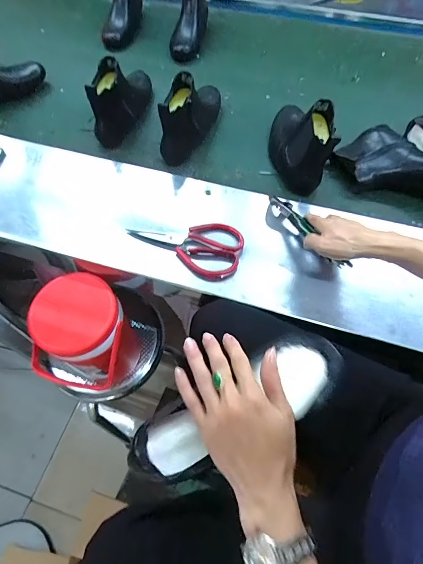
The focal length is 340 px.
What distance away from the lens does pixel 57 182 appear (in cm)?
66.6

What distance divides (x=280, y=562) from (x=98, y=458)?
106.2 cm

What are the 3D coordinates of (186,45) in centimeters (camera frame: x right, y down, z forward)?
(-6.7, -63.2, 90.2)

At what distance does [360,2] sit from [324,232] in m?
0.981

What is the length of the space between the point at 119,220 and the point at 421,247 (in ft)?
1.561

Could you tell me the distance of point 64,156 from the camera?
0.696 meters

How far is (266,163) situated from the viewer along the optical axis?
2.346 feet

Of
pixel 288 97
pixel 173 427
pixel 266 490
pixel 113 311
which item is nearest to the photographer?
pixel 266 490

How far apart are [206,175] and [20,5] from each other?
87.5 centimetres

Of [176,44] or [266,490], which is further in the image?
[176,44]

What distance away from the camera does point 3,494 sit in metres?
1.055

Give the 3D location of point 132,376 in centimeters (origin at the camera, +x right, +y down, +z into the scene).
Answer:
(-17.9, 21.4, 76.7)

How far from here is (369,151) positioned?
2.188ft

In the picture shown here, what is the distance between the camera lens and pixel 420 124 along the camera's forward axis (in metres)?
0.699

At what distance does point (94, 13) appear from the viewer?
40.46 inches

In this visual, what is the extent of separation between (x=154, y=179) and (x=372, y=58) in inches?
30.59

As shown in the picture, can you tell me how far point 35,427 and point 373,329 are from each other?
1.147 metres

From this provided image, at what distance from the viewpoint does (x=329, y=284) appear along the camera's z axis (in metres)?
0.549

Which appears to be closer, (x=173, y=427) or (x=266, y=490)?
(x=266, y=490)

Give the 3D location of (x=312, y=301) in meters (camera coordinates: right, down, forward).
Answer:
(0.158, 0.031, 0.529)

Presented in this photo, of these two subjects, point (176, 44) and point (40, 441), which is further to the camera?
point (40, 441)

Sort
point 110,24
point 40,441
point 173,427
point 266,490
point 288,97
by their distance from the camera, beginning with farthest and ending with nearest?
point 40,441
point 110,24
point 288,97
point 173,427
point 266,490

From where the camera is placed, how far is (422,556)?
0.190 metres
